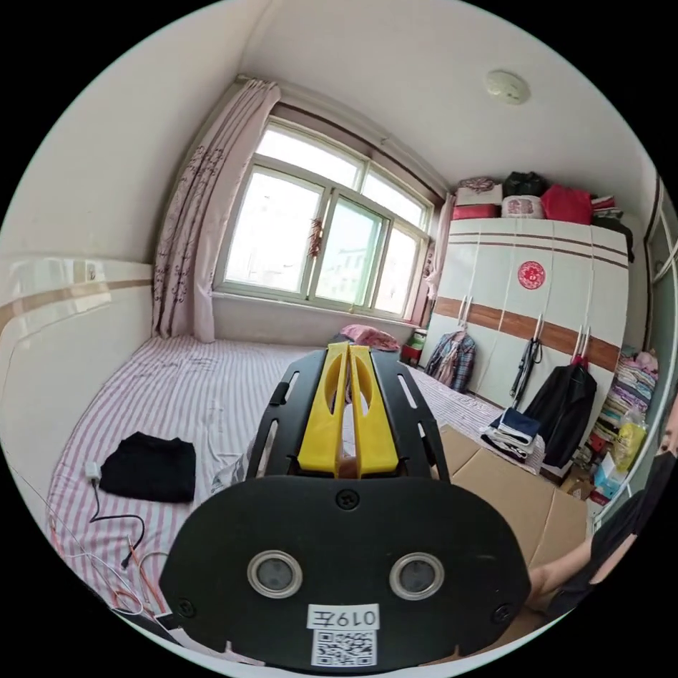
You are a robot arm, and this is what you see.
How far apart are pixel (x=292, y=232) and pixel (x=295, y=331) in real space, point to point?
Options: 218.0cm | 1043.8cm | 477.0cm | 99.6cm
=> 99.6cm
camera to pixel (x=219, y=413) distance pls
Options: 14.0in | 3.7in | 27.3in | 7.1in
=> 27.3in
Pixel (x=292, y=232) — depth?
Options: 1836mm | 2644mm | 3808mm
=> 1836mm
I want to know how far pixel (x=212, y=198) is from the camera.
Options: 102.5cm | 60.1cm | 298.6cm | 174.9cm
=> 102.5cm
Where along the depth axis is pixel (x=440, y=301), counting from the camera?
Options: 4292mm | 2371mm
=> 2371mm
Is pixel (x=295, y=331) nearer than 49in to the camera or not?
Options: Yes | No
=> No
